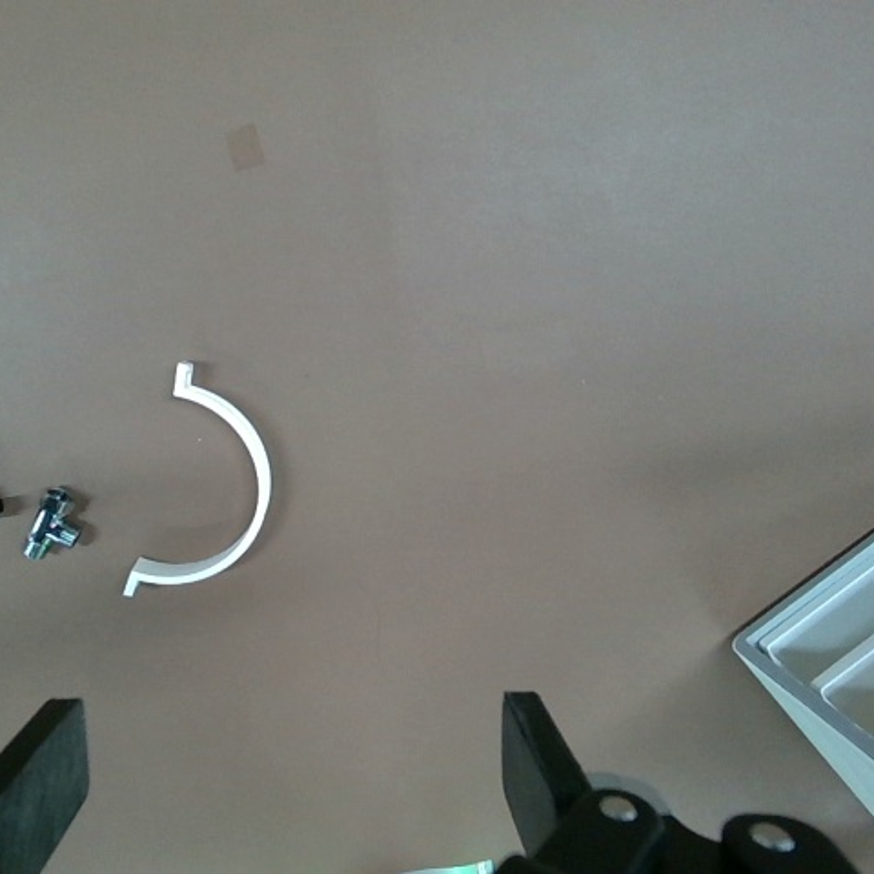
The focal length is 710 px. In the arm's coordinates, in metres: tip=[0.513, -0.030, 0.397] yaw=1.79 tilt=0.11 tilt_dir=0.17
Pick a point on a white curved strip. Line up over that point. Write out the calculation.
White curved strip: pixel (152, 572)
Going straight down, the gripper lands at: (332, 422)
Error right in the picture: about -0.148 m
Error up in the picture: about -0.117 m
Picture right, in the arm's axes = (cos(yaw), sin(yaw)) = (cos(1.79), sin(1.79)) = (-0.217, 0.976)
Picture up, in the arm's axes = (-sin(yaw), cos(yaw)) = (-0.976, -0.217)
Move = error right * picture right + error up * picture up = -0.148 * (-0.217, 0.976) + (-0.117) * (-0.976, -0.217) = (0.146, -0.119) m
Goal = tip + move = (0.513, -0.030) + (0.146, -0.119) = (0.659, -0.149) m
Length of the move = sqrt(0.146^2 + (-0.119)^2) = 0.188 m
Already lined up (within 0.02 m)? 0.188 >= 0.02, so no
